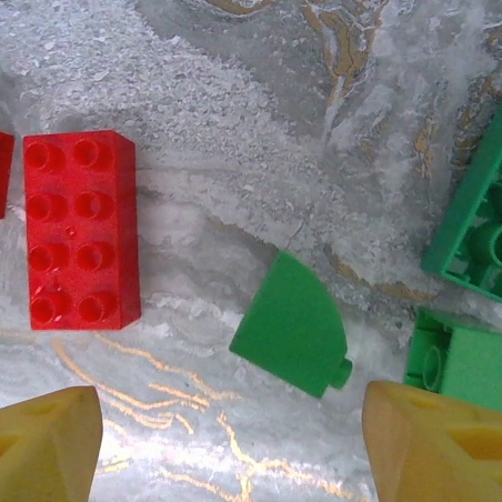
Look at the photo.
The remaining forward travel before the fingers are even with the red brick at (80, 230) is 2.3 inches.
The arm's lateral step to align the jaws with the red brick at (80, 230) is 1.9 inches to the left.
